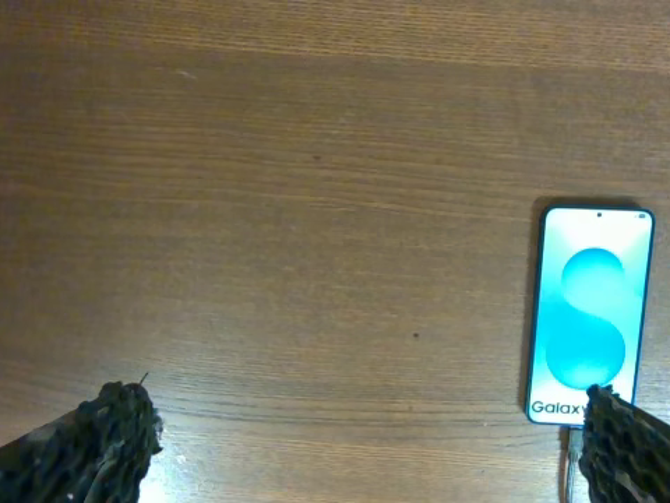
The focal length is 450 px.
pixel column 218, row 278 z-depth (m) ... 0.343
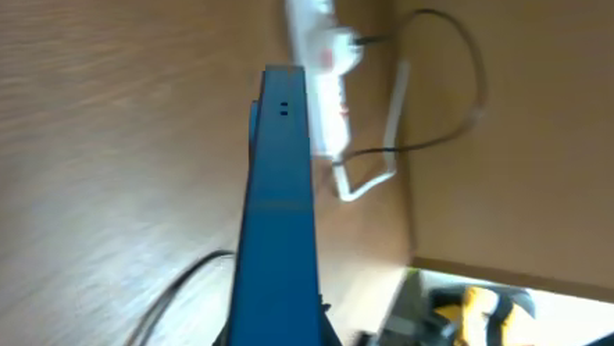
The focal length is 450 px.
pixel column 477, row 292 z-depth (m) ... 2.574
